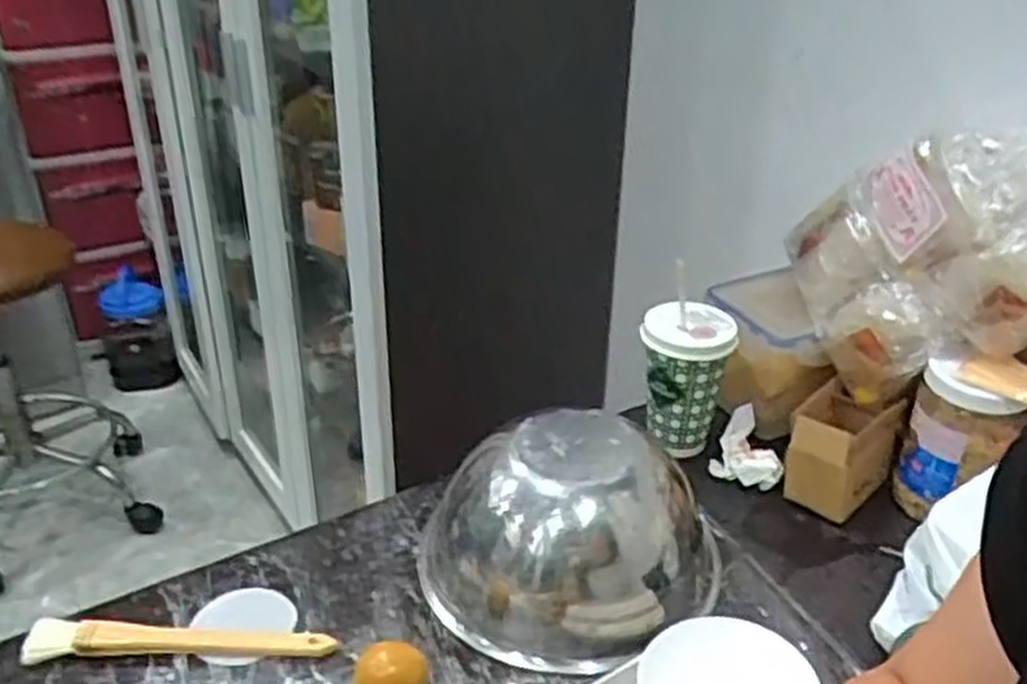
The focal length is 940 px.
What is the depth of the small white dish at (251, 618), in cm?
74.1
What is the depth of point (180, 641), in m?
0.704
